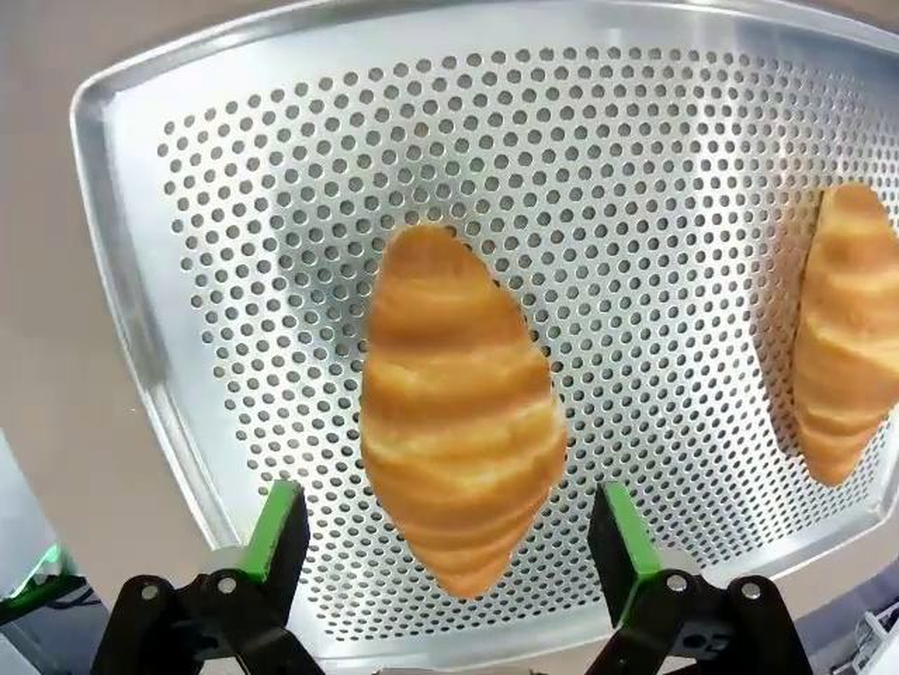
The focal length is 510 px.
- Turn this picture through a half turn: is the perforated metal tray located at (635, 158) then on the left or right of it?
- left
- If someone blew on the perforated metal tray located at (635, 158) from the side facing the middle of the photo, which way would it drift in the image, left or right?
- right
